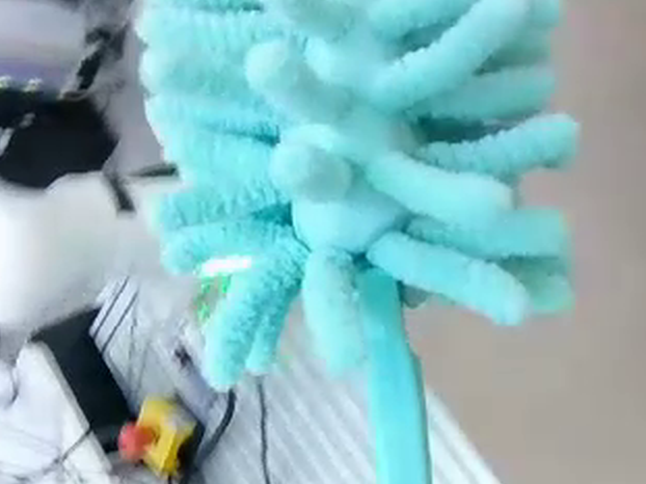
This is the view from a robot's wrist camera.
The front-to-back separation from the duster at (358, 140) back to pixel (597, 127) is 14 inches.
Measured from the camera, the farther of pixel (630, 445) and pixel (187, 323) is pixel (187, 323).
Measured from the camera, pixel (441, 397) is 22 inches away.
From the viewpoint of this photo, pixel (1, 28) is 75 inches away.
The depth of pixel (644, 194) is 18 inches.
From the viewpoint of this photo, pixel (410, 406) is 5 inches away.
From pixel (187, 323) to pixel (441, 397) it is 15 inches.
